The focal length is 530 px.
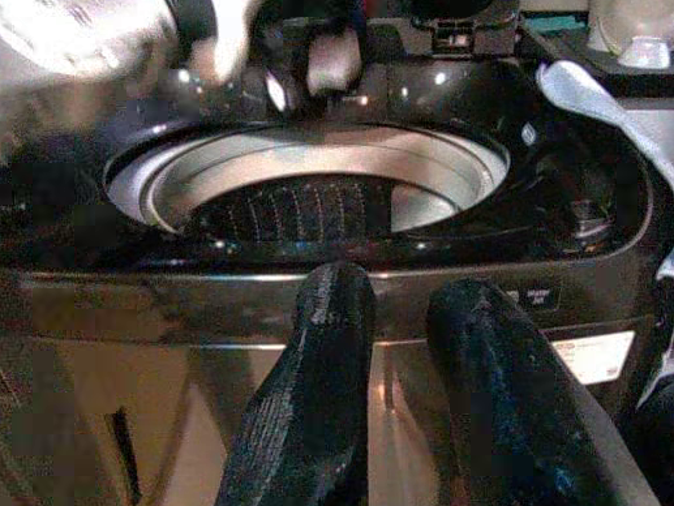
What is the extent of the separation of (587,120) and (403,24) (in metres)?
0.283

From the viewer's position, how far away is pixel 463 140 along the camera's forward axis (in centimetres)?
65.7

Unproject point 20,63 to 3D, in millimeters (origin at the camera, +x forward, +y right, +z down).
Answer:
(190, -110, -66)

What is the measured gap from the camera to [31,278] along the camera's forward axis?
34.8 cm

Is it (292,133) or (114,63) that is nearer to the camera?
(114,63)

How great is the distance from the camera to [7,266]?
0.357 meters

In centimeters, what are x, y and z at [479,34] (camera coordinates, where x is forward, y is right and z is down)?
(60.1, 16.3, -25.1)

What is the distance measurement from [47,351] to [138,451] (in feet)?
0.378

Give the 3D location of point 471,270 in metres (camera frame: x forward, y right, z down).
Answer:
(0.321, 0.083, 0.011)

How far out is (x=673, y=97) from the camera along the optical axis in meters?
0.845

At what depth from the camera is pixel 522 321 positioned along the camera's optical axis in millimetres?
80

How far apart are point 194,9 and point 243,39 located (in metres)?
0.025

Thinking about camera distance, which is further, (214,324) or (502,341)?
(214,324)

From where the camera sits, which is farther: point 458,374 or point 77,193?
point 77,193

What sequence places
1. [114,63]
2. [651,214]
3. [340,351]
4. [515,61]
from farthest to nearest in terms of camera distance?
[515,61] → [651,214] → [114,63] → [340,351]

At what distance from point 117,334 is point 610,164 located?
36.9 cm

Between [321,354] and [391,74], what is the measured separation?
63.0cm

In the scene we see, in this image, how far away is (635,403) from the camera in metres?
0.382

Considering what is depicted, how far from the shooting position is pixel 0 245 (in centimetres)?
38.1

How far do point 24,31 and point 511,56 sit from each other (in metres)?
0.553

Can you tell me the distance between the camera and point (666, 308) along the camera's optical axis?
1.097 feet

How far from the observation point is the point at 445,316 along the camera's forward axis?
0.293 ft

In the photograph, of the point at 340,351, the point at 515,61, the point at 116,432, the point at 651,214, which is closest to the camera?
the point at 340,351
